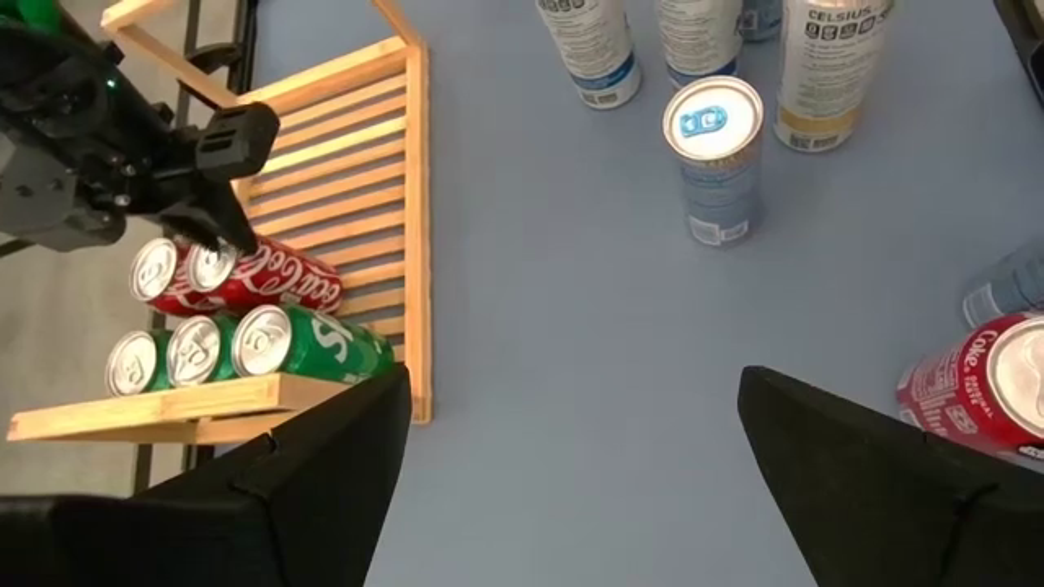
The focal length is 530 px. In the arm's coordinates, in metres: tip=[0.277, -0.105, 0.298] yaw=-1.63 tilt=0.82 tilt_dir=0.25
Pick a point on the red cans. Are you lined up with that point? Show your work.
Red cans: pixel (245, 281)
Going straight down, the gripper lands at: (676, 489)
Error right in the picture: about -0.292 m
Error up in the picture: about 0.149 m
Picture right, in the arm's axes = (cos(yaw), sin(yaw)) = (cos(-1.63), sin(-1.63)) = (-0.059, -0.998)
Picture up, in the arm's axes = (-sin(yaw), cos(yaw)) = (0.998, -0.059)
Move = error right * picture right + error up * picture up = -0.292 * (-0.059, -0.998) + 0.149 * (0.998, -0.059) = (0.166, 0.283) m
New position = tip + move = (0.277, -0.105) + (0.166, 0.283) = (0.443, 0.178) m
Length of the move = sqrt(0.166^2 + 0.283^2) = 0.328 m
Lined up (within 0.02 m)? 0.328 >= 0.02, so no
